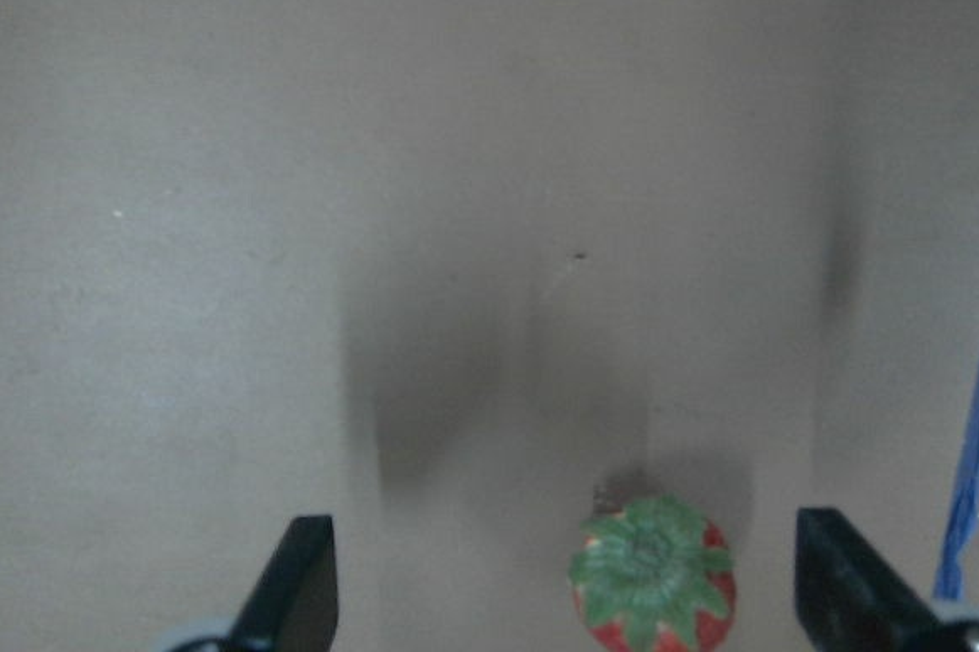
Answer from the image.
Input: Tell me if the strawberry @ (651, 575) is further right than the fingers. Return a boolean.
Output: true
